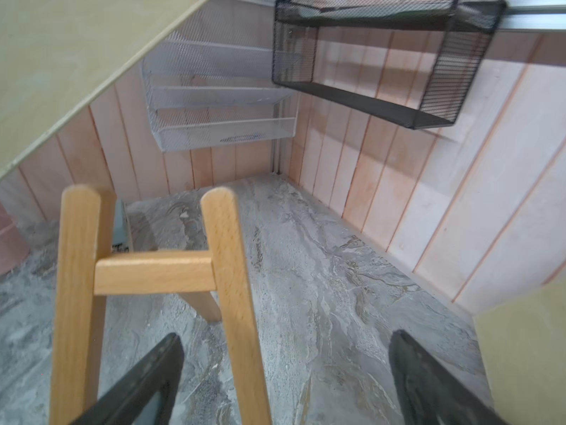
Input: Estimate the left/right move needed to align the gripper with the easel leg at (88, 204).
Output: Left: 4.1 inches.
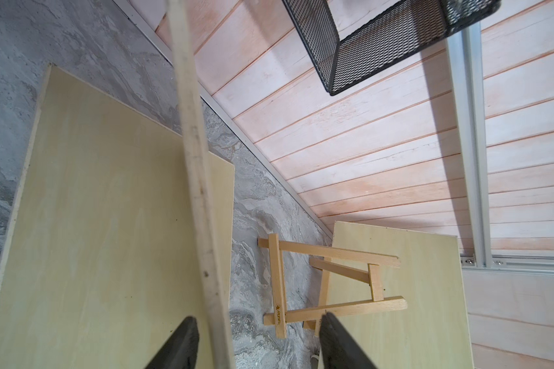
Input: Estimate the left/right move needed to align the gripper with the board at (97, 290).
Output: Left: 6.3 inches.
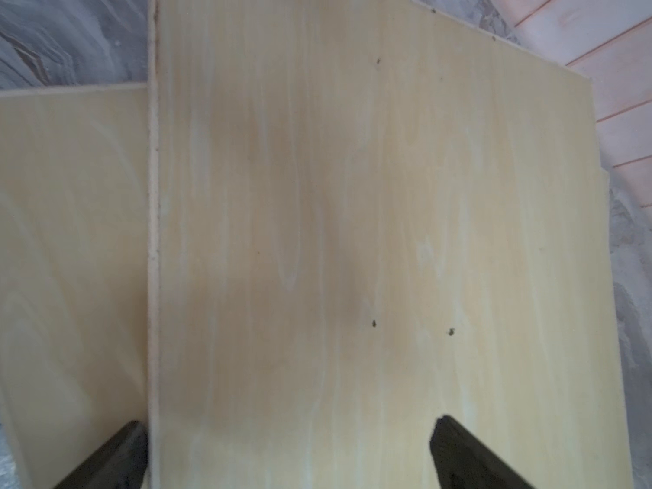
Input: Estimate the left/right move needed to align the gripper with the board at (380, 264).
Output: Right: 1.6 inches.
